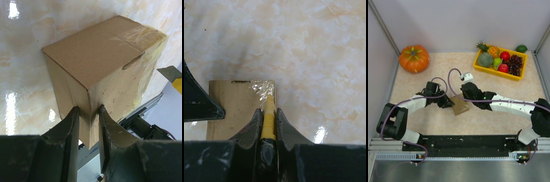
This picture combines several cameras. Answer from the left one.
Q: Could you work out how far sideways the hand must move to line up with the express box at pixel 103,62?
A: 11mm right
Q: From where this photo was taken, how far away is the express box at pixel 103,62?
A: Around 116mm
